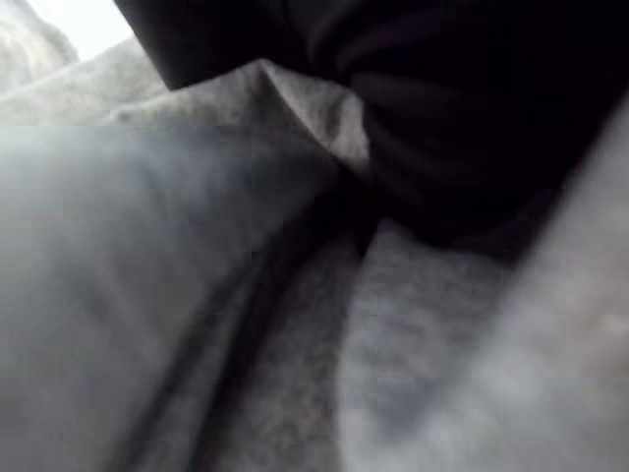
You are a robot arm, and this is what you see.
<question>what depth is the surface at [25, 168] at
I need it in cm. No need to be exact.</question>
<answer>Approx. 7cm.</answer>
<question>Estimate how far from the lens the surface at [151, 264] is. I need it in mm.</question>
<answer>Approx. 66mm.</answer>
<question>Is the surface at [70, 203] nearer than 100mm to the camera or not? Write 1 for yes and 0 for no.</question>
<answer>1</answer>
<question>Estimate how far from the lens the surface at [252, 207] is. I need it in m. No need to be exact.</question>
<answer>Approx. 0.08m.</answer>
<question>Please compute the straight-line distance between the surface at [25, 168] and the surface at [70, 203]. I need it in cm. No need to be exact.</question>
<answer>Approx. 1cm.</answer>
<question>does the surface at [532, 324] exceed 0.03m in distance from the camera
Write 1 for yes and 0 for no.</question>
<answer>1</answer>
